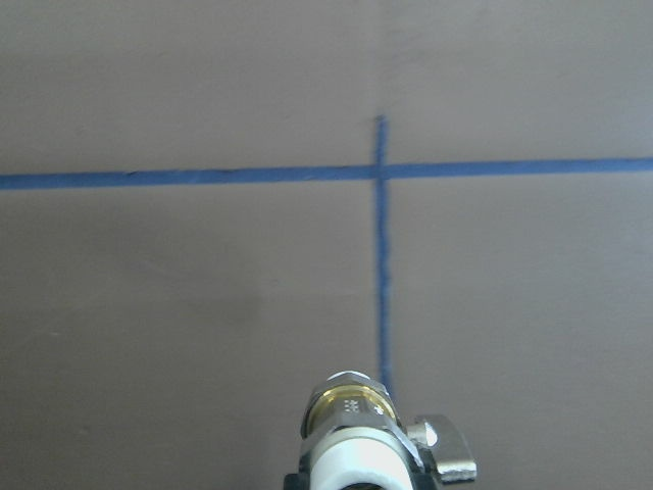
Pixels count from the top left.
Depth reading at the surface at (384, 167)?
about 303 millimeters
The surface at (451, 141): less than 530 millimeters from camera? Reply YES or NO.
YES
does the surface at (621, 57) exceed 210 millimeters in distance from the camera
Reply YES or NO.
YES
